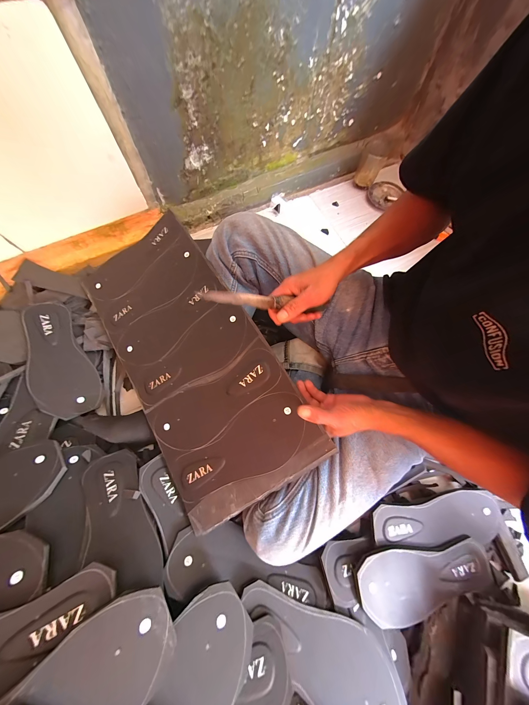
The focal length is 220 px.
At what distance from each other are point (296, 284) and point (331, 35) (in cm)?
56.8

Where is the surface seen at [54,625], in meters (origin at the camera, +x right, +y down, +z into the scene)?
(-0.224, 0.292, 0.239)

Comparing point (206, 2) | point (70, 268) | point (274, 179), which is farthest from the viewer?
point (274, 179)

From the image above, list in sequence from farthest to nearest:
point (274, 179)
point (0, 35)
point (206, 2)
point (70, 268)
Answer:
point (274, 179)
point (70, 268)
point (206, 2)
point (0, 35)

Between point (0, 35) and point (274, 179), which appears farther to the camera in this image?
point (274, 179)

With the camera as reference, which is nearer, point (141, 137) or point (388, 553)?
point (388, 553)

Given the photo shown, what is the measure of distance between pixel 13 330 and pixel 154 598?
21.32 inches

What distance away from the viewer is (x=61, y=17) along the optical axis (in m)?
0.304

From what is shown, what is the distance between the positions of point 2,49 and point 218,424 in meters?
0.593

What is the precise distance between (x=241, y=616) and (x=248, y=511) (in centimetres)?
10.9

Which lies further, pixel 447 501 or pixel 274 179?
pixel 274 179

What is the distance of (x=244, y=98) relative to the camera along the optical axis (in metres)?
0.475

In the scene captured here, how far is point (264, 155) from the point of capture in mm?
600

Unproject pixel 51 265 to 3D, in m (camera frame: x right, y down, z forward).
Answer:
(-0.520, -0.212, 0.546)

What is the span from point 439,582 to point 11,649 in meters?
0.579

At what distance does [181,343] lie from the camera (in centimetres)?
41.5

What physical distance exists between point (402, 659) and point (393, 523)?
0.598 feet

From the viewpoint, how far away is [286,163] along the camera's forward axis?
64.7cm

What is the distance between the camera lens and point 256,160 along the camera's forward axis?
0.599 meters

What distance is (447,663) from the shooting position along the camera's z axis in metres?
0.358

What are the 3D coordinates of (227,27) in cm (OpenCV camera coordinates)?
(-6.3, -55.6, 38.3)

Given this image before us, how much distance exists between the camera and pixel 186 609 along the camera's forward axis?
0.915 ft

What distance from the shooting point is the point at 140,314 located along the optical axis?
0.448 meters
